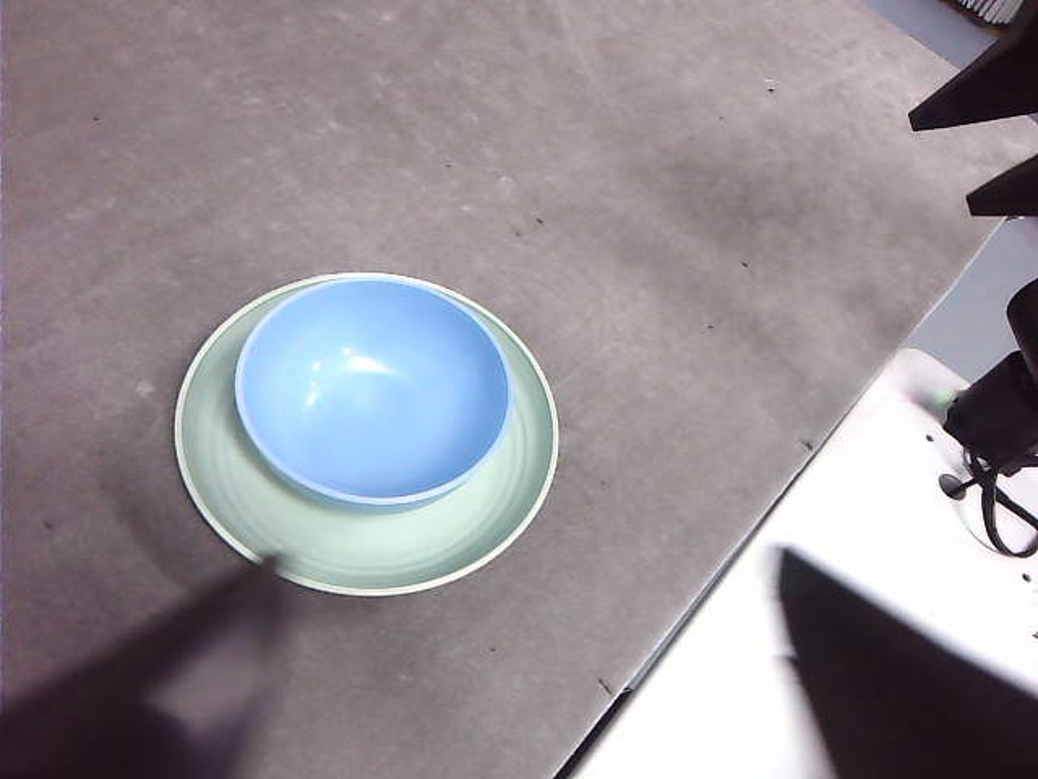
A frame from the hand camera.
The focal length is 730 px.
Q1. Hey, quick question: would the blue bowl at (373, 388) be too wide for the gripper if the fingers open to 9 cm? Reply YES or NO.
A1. YES

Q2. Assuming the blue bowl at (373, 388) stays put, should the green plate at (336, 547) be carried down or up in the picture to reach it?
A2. up

